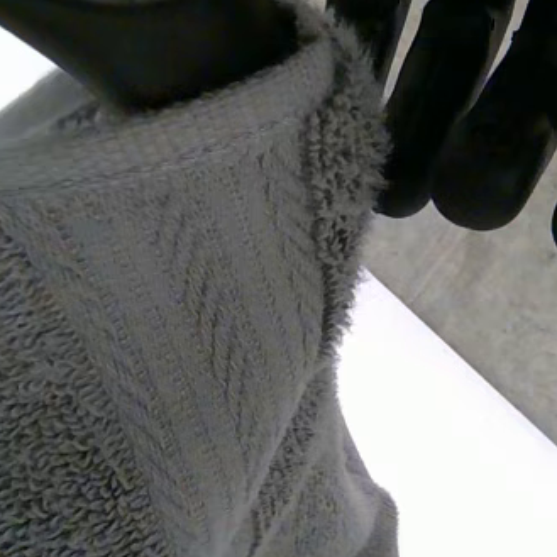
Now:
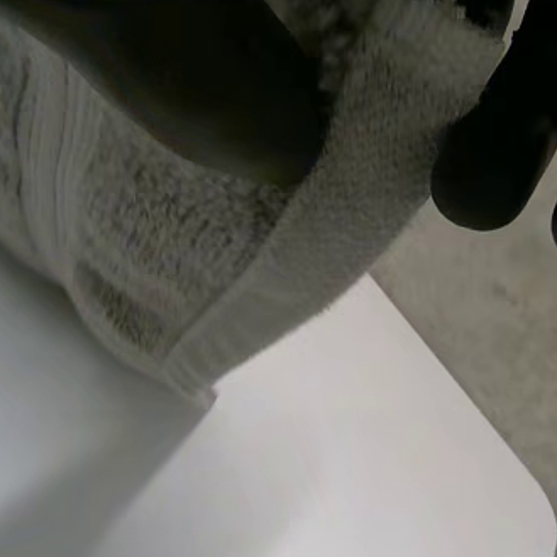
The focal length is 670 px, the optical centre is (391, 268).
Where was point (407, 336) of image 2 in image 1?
out of view
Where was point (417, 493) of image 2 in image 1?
out of view
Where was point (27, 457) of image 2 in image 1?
out of view
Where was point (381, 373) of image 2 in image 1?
out of view
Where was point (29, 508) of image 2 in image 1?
out of view
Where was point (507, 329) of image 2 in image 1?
out of view
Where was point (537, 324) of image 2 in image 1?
out of view
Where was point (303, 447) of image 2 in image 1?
out of view
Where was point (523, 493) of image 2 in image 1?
out of view
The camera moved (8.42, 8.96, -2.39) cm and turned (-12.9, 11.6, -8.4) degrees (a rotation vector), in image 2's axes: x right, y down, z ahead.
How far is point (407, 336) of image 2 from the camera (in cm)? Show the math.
Same point in image 1: out of view, so can't triangulate
Estimated depth ≈ 73.5 cm
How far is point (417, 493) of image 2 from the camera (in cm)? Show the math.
Same point in image 1: out of view, so can't triangulate
Estimated depth ≈ 54.9 cm
